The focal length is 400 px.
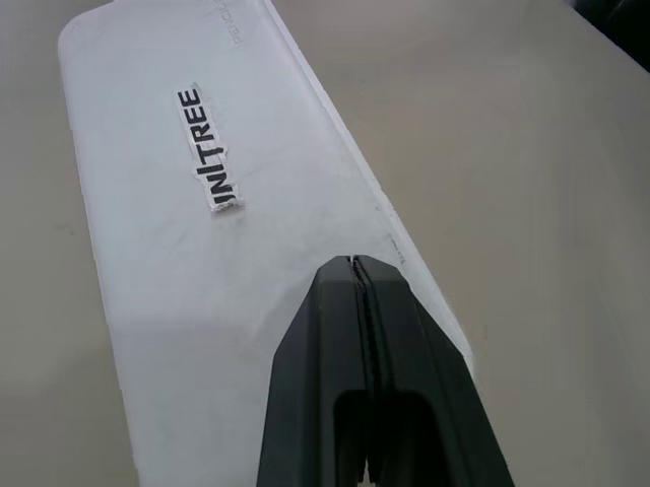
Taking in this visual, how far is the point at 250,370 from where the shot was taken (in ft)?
0.303

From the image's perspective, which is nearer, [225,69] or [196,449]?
[196,449]

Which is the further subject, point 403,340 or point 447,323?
point 447,323

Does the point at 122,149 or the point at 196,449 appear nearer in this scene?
the point at 196,449

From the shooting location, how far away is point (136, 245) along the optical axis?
11.5 centimetres

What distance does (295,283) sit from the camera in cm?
10.2

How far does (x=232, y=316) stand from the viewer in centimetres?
10.2

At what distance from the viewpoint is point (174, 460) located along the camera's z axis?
84 mm

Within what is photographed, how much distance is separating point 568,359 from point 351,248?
0.068 metres

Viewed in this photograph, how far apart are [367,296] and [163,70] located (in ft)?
0.383

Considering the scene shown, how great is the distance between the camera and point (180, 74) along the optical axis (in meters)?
0.136

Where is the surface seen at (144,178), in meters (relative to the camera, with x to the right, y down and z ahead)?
(-0.055, -0.021, 0.122)

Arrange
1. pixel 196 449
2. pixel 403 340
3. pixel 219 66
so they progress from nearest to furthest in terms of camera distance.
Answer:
pixel 403 340 → pixel 196 449 → pixel 219 66

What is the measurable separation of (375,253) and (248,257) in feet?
0.113

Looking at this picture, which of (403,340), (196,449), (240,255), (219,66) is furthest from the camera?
(219,66)

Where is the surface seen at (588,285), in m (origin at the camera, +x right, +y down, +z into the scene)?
(0.078, 0.012, 0.117)

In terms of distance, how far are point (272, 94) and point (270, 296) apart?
6.8cm

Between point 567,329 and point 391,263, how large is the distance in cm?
5.8

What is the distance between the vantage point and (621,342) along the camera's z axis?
0.360 ft

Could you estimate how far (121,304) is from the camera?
0.359 feet

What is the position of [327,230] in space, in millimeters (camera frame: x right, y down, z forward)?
(1, -4, 107)

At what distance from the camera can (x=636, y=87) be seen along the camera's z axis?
142 mm

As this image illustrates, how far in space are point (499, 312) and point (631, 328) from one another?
0.121 feet
